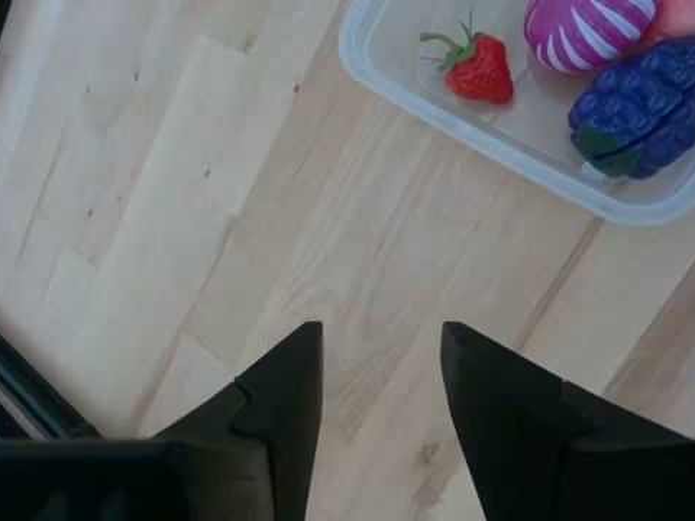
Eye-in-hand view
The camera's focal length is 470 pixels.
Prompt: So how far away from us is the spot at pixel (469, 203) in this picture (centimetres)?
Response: It's about 25.7 centimetres away.

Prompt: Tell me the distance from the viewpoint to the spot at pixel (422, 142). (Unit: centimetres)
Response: Close to 26.6 centimetres.

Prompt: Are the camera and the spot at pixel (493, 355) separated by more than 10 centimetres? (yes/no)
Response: no

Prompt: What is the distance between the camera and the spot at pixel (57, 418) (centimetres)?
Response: The camera is 36.4 centimetres from the spot at pixel (57, 418).

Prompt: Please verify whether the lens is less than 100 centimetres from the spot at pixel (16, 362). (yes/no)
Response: yes

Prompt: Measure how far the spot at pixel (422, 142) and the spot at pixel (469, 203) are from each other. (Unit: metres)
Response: They're about 0.044 metres apart.

